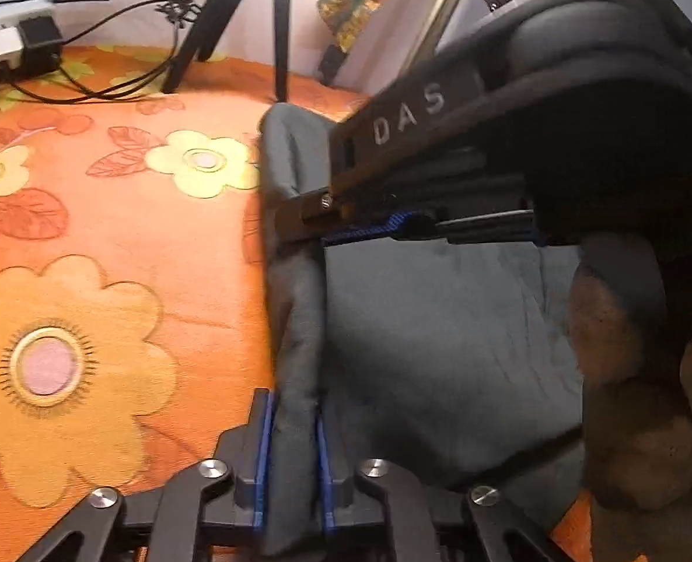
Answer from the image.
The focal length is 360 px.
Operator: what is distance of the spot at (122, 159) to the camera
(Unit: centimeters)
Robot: That's 17.1 cm.
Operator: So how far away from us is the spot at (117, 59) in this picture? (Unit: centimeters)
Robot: Around 25.2 cm.
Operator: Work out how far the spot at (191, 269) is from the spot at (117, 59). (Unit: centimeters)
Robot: approx 28.8 cm
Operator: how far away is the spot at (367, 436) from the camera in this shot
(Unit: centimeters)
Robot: 13.0 cm, roughly.
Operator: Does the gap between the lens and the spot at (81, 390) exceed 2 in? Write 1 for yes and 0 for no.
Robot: 1
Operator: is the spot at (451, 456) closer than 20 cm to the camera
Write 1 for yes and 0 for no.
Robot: 1
